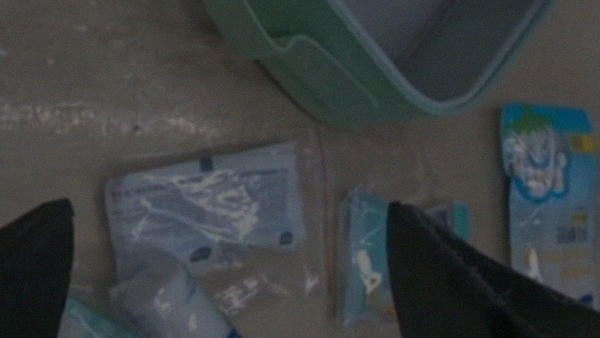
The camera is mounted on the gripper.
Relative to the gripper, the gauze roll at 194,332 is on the left.
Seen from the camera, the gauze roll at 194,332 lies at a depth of 27.9 cm.
